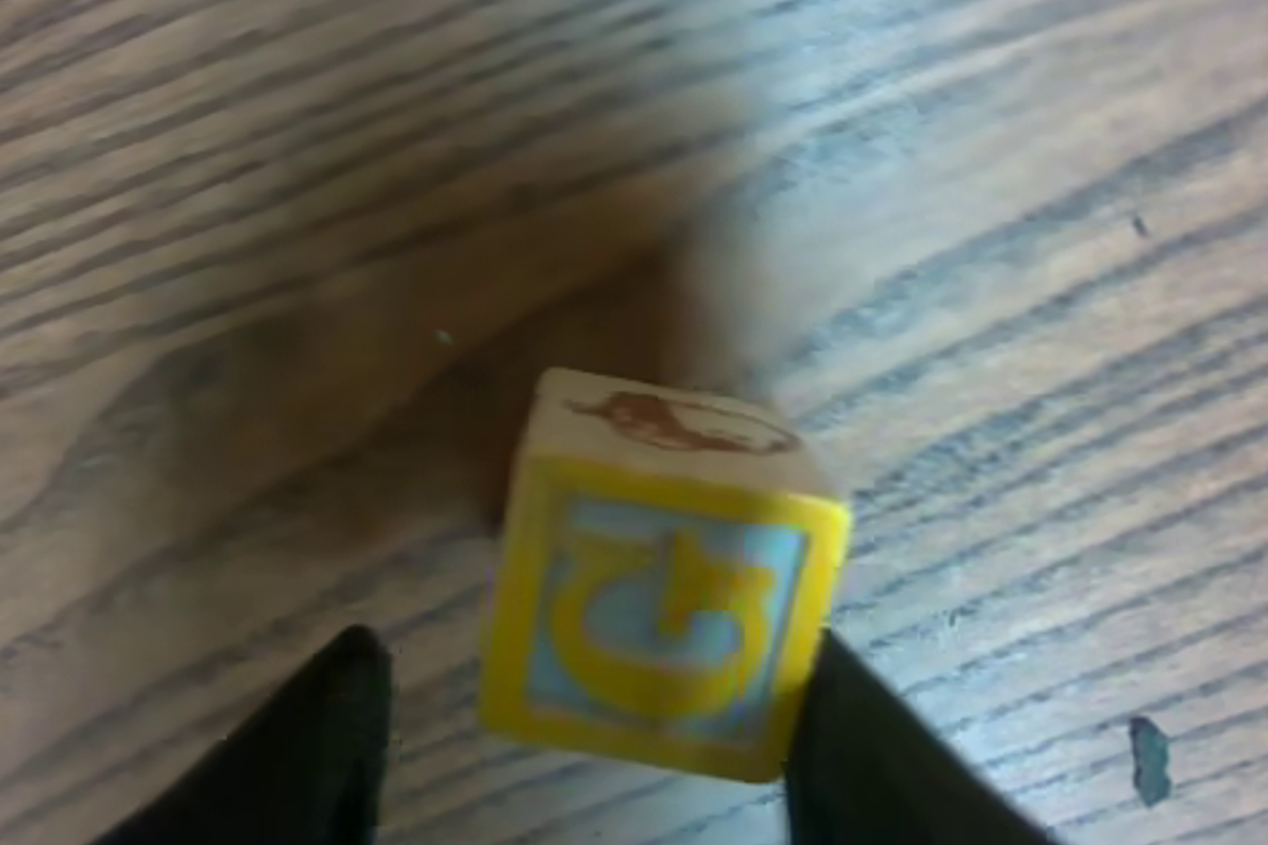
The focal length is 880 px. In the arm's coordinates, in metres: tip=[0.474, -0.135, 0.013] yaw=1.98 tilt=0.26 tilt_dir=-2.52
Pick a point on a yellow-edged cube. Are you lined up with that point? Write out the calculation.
Yellow-edged cube: pixel (670, 592)
Where the gripper would land: (566, 674)
Error right in the image ~ 0.011 m
Error up in the image ~ 0.017 m
Image right, in the arm's axes = (cos(yaw), sin(yaw)) = (cos(1.98), sin(1.98)) = (-0.398, 0.917)
Image up, in the arm's axes = (-sin(yaw), cos(yaw)) = (-0.917, -0.398)
Move = error right * image right + error up * image up = 0.011 * (-0.398, 0.917) + 0.017 * (-0.917, -0.398) = (-0.020, 0.003) m
New position = tip + move = (0.474, -0.135) + (-0.020, 0.003) = (0.454, -0.132) m
Length of the move = sqrt((-0.020)**2 + 0.003**2) = 0.02022 m
Lined up (within 0.02 m)? 0.02022 >= 0.02, so no
